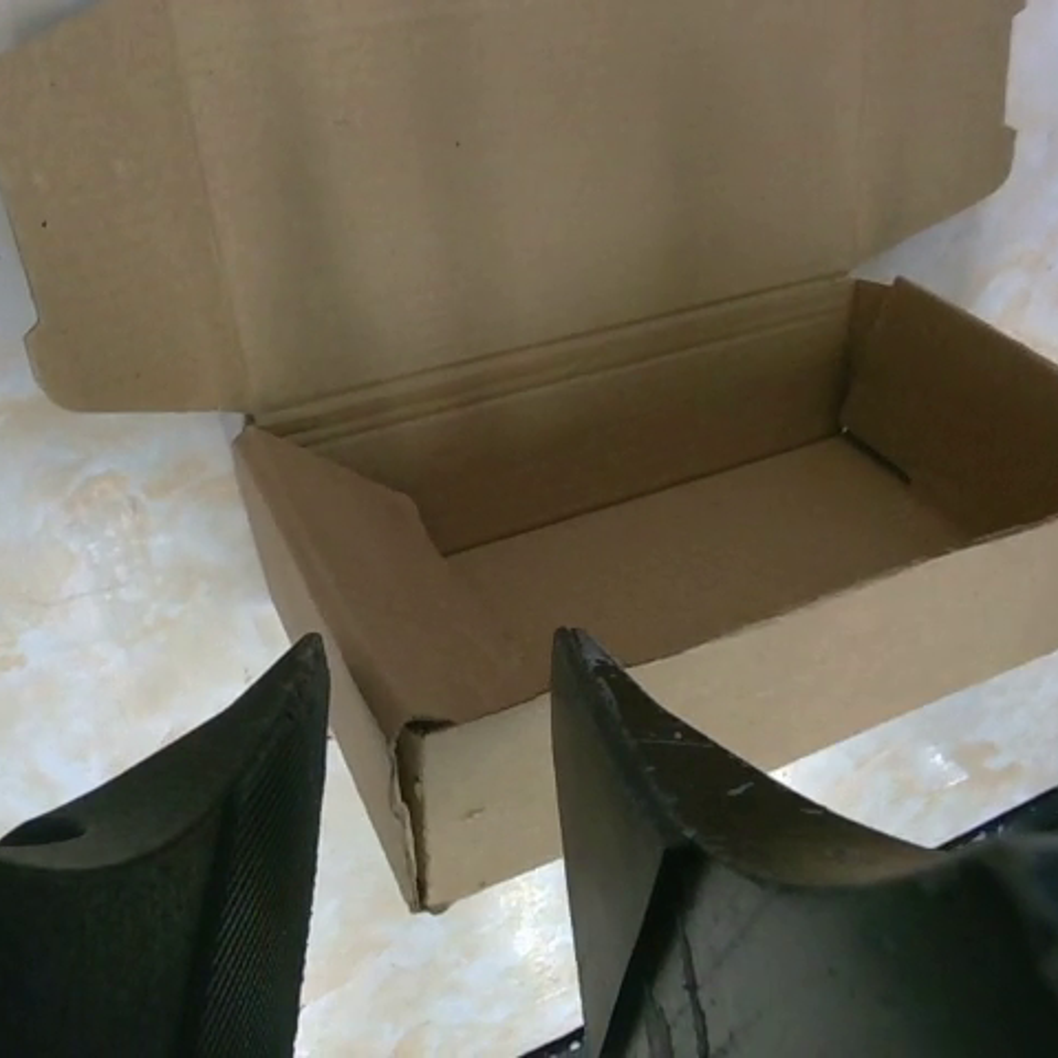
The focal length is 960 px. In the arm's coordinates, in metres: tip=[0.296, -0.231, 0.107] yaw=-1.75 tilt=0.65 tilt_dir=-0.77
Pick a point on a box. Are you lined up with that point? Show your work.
Box: pixel (466, 232)
Spot straight below the gripper: (373, 576)
Gap right in the image ≈ 0.042 m
Gap up in the image ≈ 0.059 m
Image right, in the arm's axes = (cos(yaw), sin(yaw)) = (cos(-1.75), sin(-1.75)) = (-0.178, -0.984)
Image up, in the arm's axes = (-sin(yaw), cos(yaw)) = (0.984, -0.178)
Move = gap right · image right + gap up · image up = 0.042 · (-0.178, -0.984) + 0.059 · (0.984, -0.178) = (0.051, -0.052) m
Goal = tip + move = (0.296, -0.231) + (0.051, -0.052) = (0.347, -0.283) m
Length of the move = √(0.051² + (-0.052)²) = 0.073 m
Lined up (within 0.02 m)? 0.073 ≥ 0.02, so no
